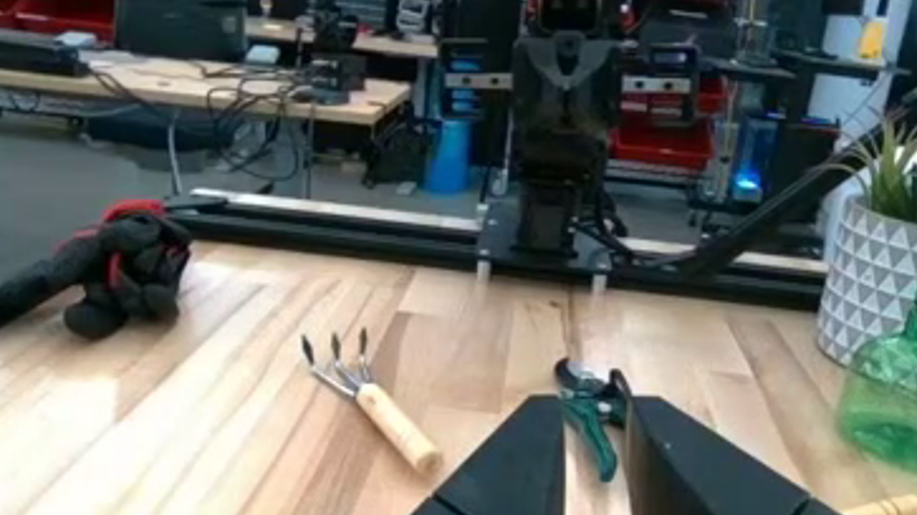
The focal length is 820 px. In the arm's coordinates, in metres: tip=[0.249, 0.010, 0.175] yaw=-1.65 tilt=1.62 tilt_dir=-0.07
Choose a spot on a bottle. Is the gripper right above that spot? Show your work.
Bottle: pixel (913, 405)
Spot straight below the gripper: below the image
Gap right in the image ≈ 0.239 m
Gap up in the image ≈ 0.352 m
Image right, in the arm's axes = (cos(yaw), sin(yaw)) = (cos(-1.65), sin(-1.65)) = (-0.079, -0.997)
Image up, in the arm's axes = (-sin(yaw), cos(yaw)) = (0.997, -0.079)
Move = gap right × image right + gap up × image up = 0.239 × (-0.079, -0.997) + 0.352 × (0.997, -0.079) = (0.332, -0.266) m
New position = tip + move = (0.249, 0.010) + (0.332, -0.266) = (0.581, -0.256) m
Distance to move = √(0.332² + (-0.266)²) = 0.425 m
Lined up (within 0.02 m)? 0.425 ≥ 0.02, so no
